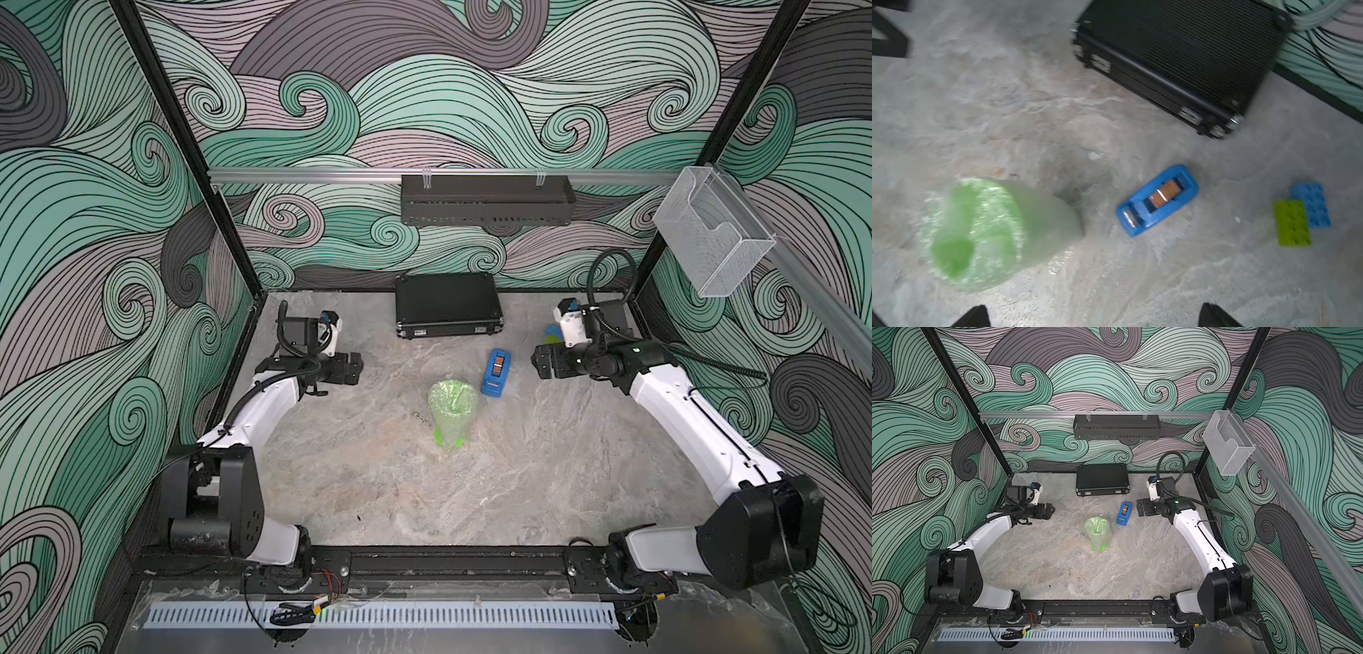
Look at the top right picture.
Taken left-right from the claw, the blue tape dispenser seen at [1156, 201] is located ninety-nine millimetres right.
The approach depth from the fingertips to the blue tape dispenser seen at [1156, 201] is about two hundred twenty-four millimetres.
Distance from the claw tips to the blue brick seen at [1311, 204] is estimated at four hundred twenty-one millimetres.
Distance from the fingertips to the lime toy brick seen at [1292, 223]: three hundred eighty-eight millimetres.
